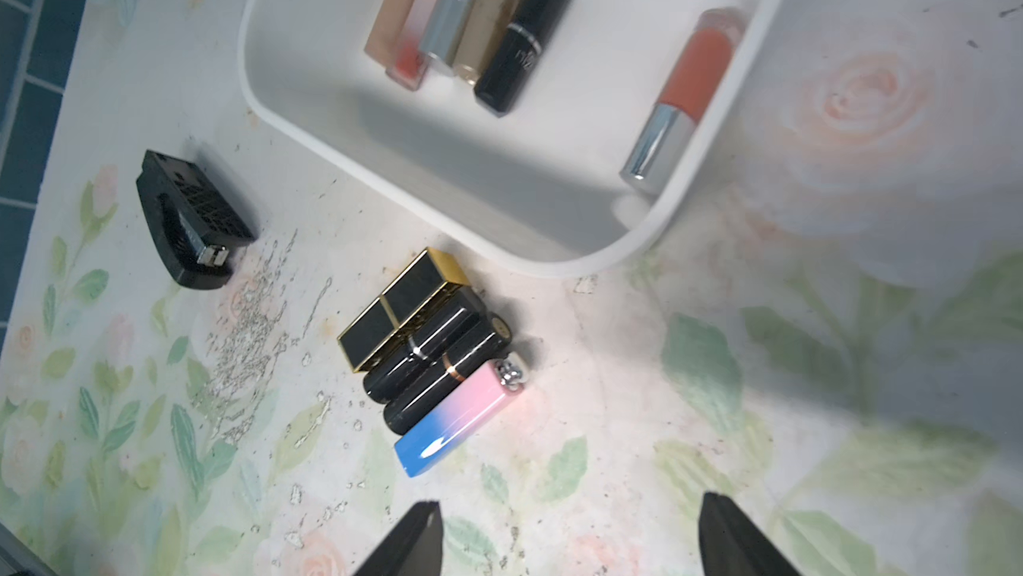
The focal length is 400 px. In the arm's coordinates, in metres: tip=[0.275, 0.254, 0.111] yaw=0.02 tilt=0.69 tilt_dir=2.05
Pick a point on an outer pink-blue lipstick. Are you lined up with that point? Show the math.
Outer pink-blue lipstick: pixel (458, 419)
Where the gripper would land if lowered straight down: (636, 432)
Gap right in the picture ~ -0.084 m
Gap up in the picture ~ 0.004 m
Picture right, in the arm's axes = (cos(yaw), sin(yaw)) = (cos(0.02), sin(0.02)) = (1.000, 0.020)
Picture up, in the arm's axes = (-sin(yaw), cos(yaw)) = (-0.020, 1.000)
Move = gap right * picture right + gap up * picture up = -0.084 * (1.000, 0.020) + 0.004 * (-0.020, 1.000) = (-0.084, 0.002) m
Target = tip + move = (0.275, 0.254) + (-0.084, 0.002) = (0.191, 0.256) m
Distance to move = sqrt((-0.084)**2 + 0.002**2) = 0.084 m
Lined up (within 0.02 m)? 0.084 >= 0.02, so no
